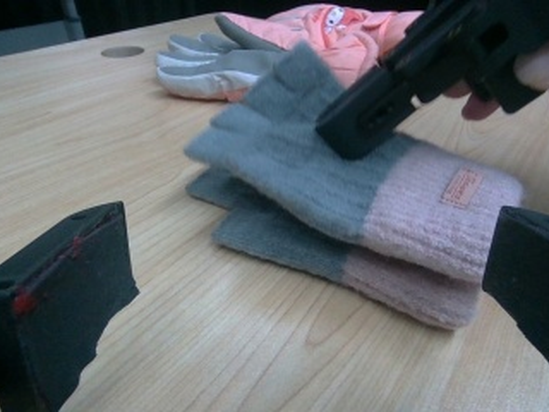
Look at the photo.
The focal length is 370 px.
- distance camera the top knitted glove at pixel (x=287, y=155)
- 174mm or so.
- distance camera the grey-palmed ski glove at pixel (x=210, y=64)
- 314mm or so.
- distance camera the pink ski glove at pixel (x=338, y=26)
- 400mm or so.
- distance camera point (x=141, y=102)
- 321mm or so.
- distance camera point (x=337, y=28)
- 395mm or so.
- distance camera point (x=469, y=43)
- 132mm or so.
